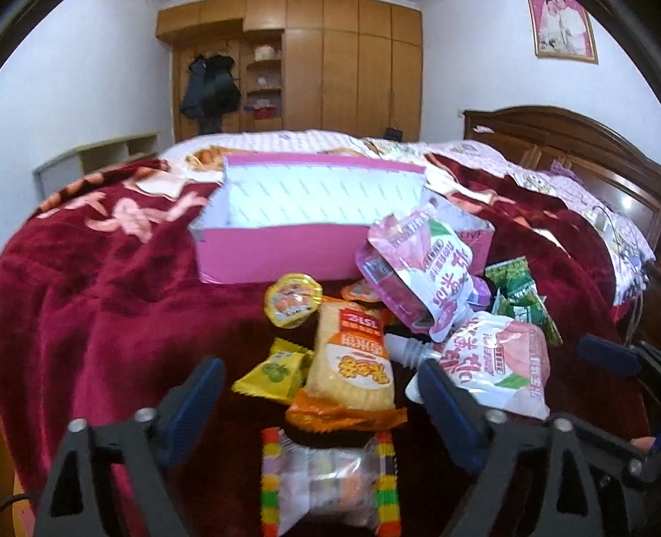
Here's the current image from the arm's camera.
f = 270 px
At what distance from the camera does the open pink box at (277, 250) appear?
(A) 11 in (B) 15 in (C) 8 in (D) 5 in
C
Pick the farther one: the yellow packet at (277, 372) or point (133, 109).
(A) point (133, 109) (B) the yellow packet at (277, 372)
A
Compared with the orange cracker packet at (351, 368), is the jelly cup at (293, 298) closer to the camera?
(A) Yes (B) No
B
